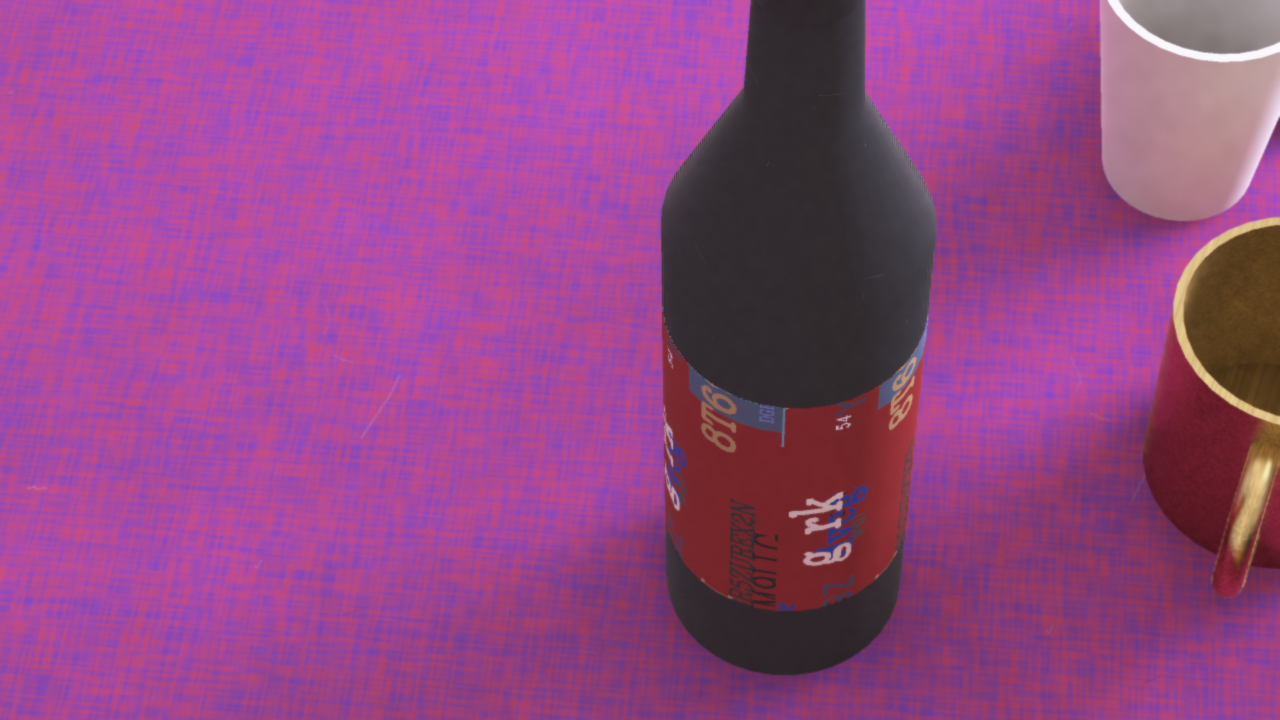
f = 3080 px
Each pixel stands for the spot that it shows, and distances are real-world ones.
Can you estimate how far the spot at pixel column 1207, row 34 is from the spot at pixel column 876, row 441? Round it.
I get 27cm.
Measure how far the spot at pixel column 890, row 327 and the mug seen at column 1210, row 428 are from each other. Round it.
Just about 16cm.
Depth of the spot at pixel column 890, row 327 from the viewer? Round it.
Around 84cm.
